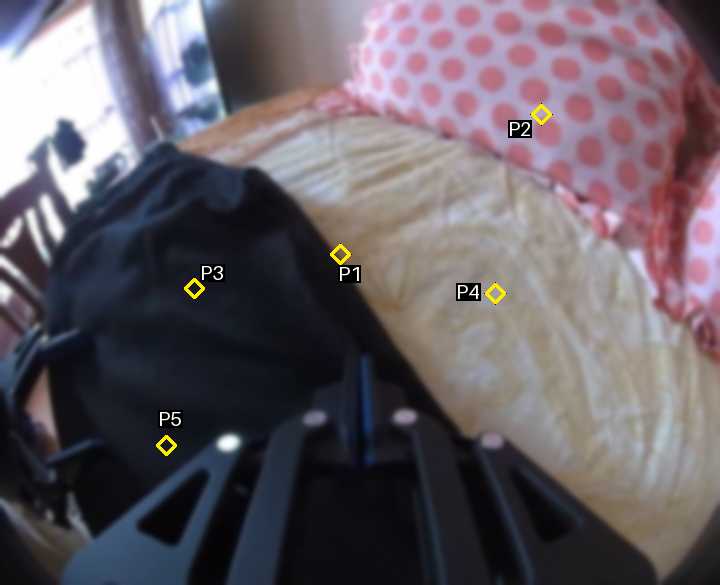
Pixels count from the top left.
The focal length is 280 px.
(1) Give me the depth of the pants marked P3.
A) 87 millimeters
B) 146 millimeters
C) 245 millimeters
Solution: B
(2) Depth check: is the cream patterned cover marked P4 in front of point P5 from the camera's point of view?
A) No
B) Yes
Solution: A
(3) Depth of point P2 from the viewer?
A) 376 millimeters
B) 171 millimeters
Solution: B
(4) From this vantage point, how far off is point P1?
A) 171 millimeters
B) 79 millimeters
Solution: A
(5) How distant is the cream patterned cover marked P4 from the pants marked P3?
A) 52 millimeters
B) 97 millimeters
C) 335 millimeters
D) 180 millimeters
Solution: D
